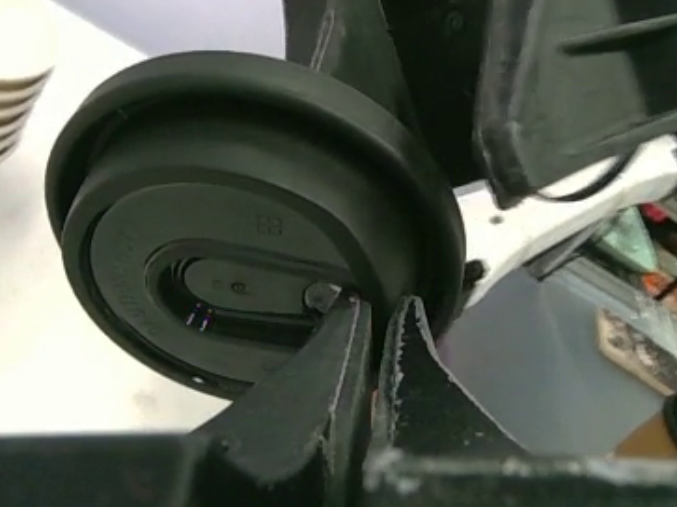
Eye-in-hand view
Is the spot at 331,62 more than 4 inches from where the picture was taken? yes
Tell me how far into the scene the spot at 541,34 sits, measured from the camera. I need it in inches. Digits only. 5.4
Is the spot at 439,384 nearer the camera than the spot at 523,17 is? yes
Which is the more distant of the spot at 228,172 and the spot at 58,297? spot at 58,297
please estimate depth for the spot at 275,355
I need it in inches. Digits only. 6.4
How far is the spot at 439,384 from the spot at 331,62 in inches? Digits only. 3.9
